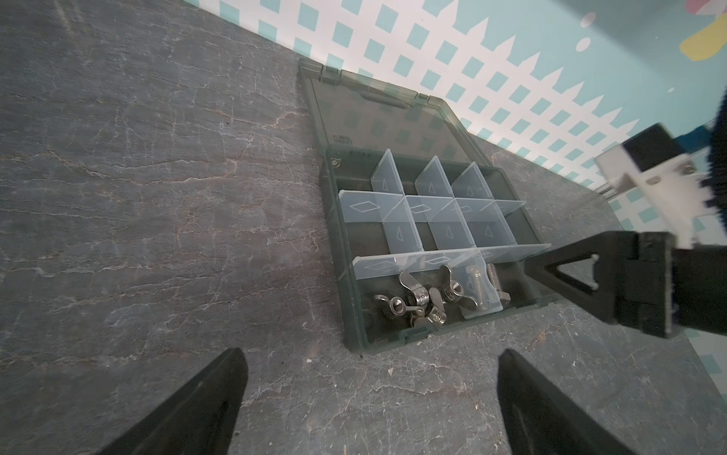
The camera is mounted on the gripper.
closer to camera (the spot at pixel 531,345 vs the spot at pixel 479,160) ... the spot at pixel 531,345
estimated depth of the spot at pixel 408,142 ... 423 millimeters
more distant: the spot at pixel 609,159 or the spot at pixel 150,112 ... the spot at pixel 150,112
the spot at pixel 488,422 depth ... 250 millimeters
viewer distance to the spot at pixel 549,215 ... 504 millimeters
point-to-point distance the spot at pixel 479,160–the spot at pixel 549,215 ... 187 millimeters
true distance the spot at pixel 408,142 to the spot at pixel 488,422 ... 356 millimeters
